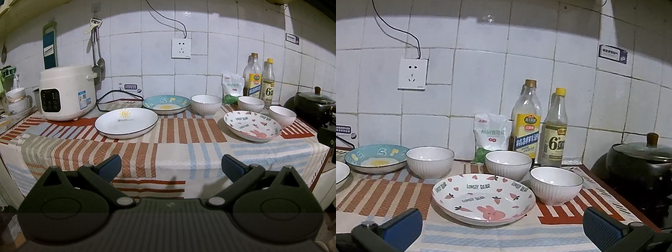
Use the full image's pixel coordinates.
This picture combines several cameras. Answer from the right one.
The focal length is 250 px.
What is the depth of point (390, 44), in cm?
65.0
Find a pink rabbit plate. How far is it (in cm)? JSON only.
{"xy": [484, 199], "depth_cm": 51.4}
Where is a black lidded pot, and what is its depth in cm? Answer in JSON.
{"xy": [650, 162], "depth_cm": 58.5}
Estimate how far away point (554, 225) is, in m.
0.445
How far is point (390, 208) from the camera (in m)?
0.437
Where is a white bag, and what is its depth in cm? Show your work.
Position in the image: (492, 134)
Edge pixels: (474, 137), (508, 137)
Span in the image = 508 - 474 = 34 px
True span ≈ 10.2 cm
Depth = focal length * true span / span in the image = 250 * 10.2 / 34 = 75.0 cm
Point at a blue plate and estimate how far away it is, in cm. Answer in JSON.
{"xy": [376, 158], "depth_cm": 67.0}
